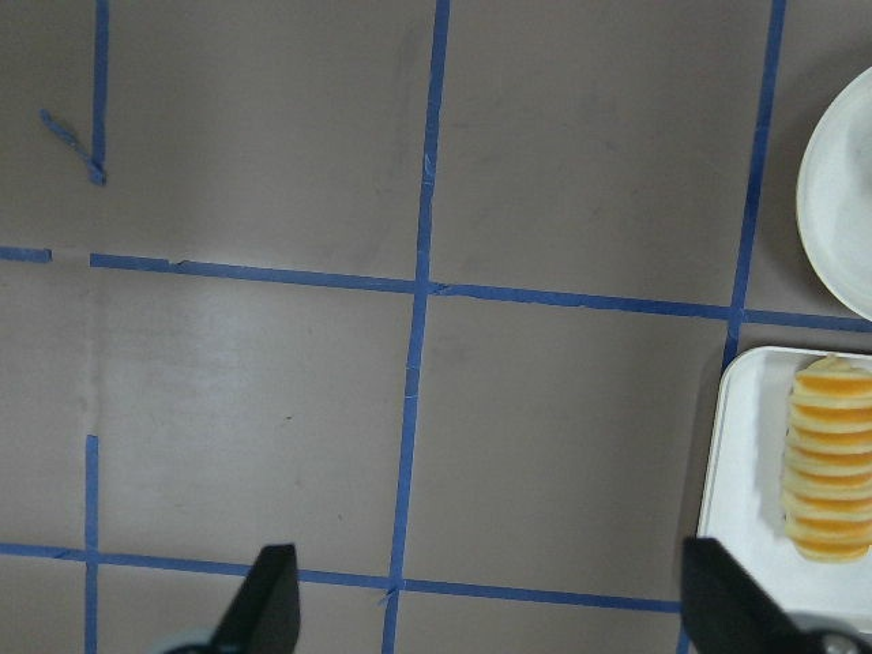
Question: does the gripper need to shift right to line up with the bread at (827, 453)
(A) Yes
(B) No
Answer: (A)

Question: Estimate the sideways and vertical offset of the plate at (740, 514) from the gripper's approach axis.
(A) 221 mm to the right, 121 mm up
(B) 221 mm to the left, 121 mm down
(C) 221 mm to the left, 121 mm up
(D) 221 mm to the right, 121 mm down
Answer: (D)

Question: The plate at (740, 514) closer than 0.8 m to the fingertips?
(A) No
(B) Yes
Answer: (B)

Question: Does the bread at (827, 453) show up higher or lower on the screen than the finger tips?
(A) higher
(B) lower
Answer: (A)

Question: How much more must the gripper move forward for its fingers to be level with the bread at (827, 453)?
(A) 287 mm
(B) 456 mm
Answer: (A)

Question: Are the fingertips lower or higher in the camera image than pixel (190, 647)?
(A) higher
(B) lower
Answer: (A)

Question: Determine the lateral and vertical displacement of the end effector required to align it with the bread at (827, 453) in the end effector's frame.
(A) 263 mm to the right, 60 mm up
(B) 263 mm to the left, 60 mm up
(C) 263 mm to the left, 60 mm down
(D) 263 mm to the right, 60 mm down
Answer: (D)

